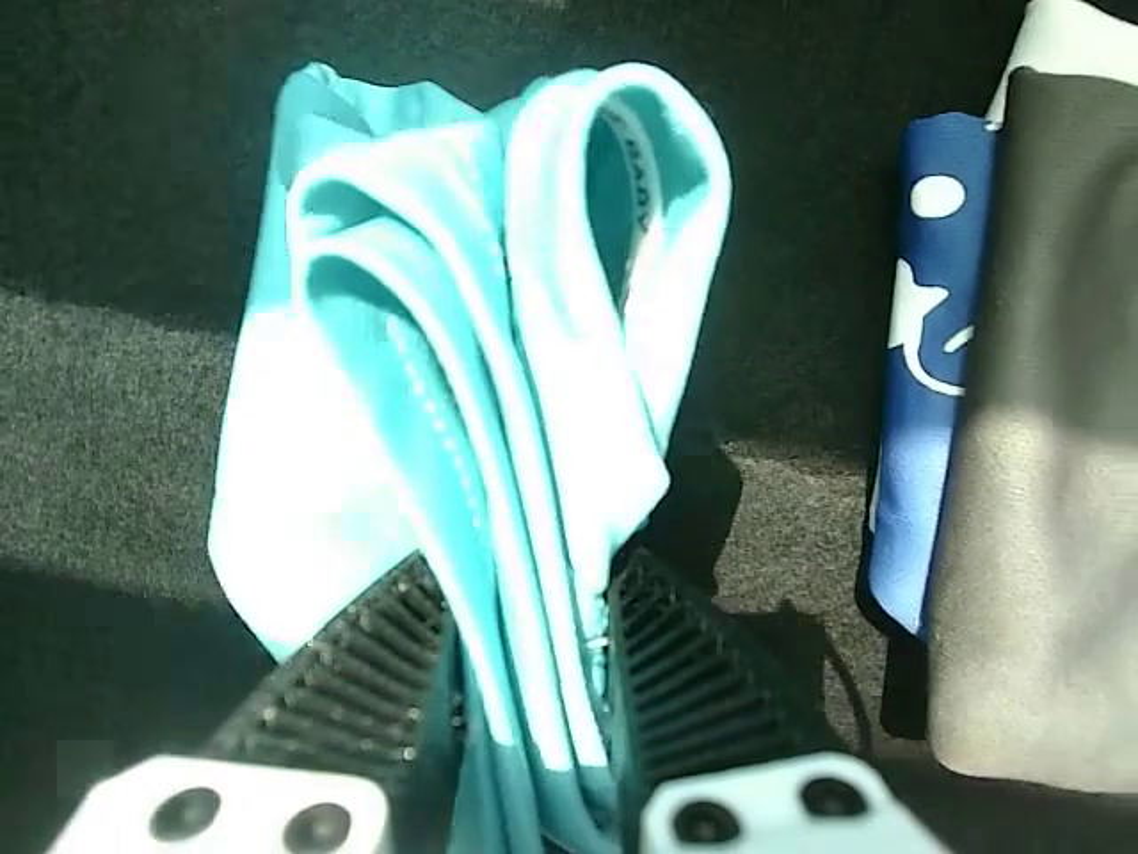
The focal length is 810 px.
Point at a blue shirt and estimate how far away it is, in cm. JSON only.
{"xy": [927, 356], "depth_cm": 19.6}
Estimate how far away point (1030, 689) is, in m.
0.174
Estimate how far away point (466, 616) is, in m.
0.109
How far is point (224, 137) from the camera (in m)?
0.221
